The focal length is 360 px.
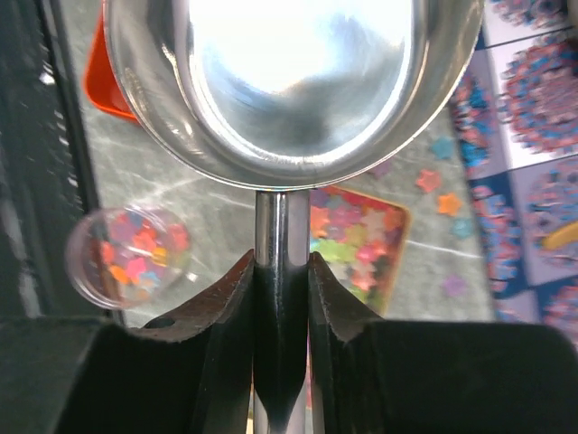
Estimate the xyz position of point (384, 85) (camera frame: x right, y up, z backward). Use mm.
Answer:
(30, 43, -119)

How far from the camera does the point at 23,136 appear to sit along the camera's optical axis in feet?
1.07

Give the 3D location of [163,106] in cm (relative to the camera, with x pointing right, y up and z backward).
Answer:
(-4.4, 3.6, -11.8)

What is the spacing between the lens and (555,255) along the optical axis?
342 mm

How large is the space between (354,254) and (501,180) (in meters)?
0.15

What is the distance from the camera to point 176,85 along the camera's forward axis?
0.392 ft

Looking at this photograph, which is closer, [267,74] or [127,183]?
[267,74]

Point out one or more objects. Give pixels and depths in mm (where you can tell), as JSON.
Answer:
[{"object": "silver scoop", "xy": [298, 81], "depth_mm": 119}, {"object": "small clear cup", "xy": [131, 253]}, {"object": "gold tray", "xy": [357, 240], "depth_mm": 330}]

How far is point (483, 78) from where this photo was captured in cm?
32.6

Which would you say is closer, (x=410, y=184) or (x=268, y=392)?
(x=268, y=392)

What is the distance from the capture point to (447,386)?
1.18 inches

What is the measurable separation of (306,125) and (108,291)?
0.28 m

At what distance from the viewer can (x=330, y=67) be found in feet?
0.39

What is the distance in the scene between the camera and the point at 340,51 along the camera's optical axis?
0.12 metres

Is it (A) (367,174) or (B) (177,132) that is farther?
(A) (367,174)

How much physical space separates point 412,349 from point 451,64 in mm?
106

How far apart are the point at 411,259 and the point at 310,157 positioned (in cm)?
25.5

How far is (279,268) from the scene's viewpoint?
12.0 cm
